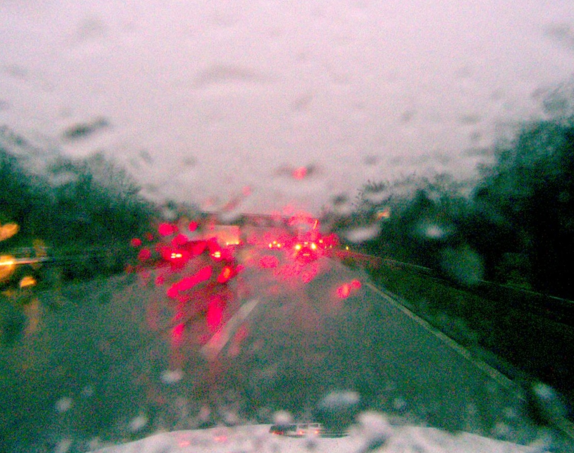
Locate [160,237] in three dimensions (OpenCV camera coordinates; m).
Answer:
(-3.81, 0.35, 15.03)

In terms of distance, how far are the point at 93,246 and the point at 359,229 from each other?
12271mm

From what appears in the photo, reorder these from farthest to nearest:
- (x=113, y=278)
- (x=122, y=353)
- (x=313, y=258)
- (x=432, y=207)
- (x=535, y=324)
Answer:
(x=313, y=258)
(x=113, y=278)
(x=432, y=207)
(x=535, y=324)
(x=122, y=353)

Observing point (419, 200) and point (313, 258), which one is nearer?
point (419, 200)

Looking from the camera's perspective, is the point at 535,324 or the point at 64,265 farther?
the point at 64,265

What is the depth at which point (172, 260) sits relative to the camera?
15042 millimetres

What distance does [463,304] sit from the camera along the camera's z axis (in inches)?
412

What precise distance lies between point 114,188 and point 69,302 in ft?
17.9

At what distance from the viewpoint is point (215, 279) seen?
1524 centimetres

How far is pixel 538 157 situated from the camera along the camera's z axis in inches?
1083

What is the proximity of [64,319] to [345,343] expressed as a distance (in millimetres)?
18622

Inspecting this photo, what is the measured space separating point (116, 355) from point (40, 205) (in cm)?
1795

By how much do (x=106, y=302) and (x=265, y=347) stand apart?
17.8 metres

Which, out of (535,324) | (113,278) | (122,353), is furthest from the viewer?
(113,278)

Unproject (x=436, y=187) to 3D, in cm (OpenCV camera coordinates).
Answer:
(656, -164, 2122)

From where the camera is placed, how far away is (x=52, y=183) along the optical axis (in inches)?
874

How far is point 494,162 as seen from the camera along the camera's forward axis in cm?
2295

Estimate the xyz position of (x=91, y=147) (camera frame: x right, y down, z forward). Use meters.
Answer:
(-8.86, -3.54, 22.64)

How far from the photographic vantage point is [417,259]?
21.4 metres

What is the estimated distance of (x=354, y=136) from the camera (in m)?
21.7

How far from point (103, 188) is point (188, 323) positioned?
10651 millimetres

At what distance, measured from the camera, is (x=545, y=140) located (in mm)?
27977

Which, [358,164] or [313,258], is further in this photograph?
[313,258]
